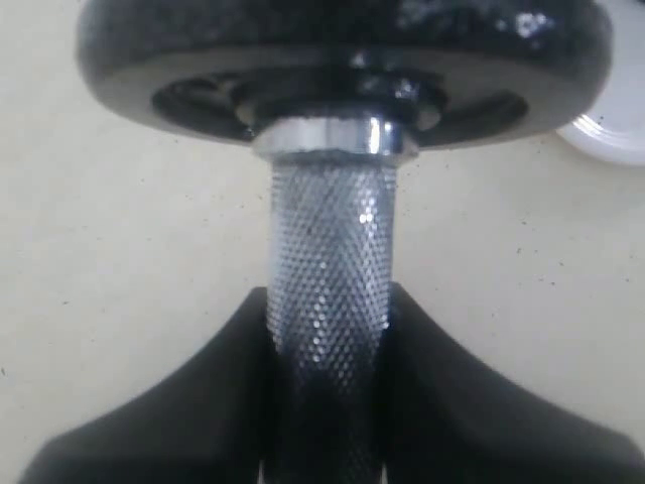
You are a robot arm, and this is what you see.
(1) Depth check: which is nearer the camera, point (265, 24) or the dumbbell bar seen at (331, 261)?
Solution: Point (265, 24) sits closer.
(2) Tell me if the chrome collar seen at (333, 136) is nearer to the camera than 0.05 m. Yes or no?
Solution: no
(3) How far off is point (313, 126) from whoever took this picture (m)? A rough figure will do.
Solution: That's 0.08 m.
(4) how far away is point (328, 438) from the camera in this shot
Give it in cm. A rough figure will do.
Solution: Depth: 9 cm.
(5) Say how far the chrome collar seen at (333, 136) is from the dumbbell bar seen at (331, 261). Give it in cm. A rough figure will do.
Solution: Just about 2 cm.
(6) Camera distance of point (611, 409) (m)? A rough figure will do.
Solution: The camera is 0.14 m from point (611, 409).
